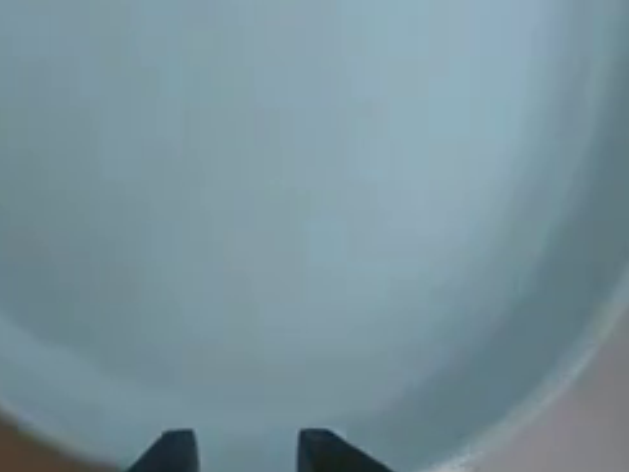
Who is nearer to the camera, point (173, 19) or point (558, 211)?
Looks like point (173, 19).
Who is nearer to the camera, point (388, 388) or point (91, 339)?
Looks like point (91, 339).
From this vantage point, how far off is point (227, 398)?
Somewhere near 7.2 inches.
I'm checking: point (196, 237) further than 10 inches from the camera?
no
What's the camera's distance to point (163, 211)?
It's about 6.9 inches away.
